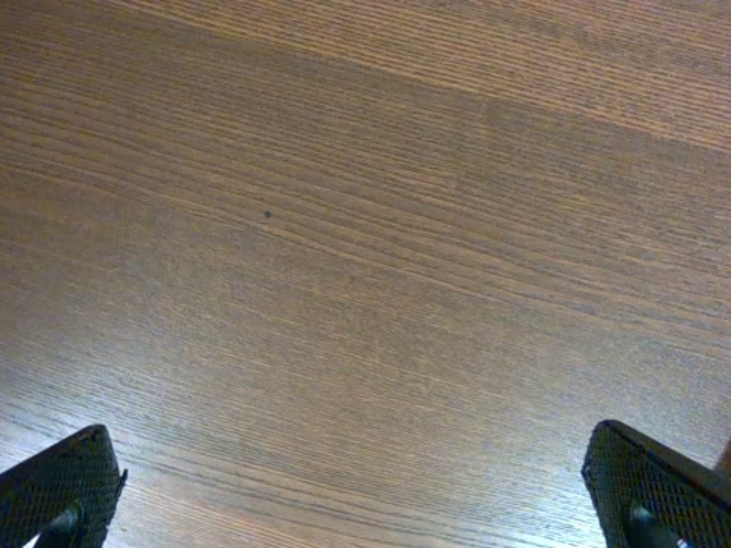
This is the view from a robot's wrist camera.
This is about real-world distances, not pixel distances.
Euclidean the point at 201,50–the point at 296,395: 204 mm
the point at 296,395 depth (from camera): 291 mm
depth of the point at 378,162: 271 mm
closest to lens, the point at 46,445 or the point at 721,419: the point at 721,419
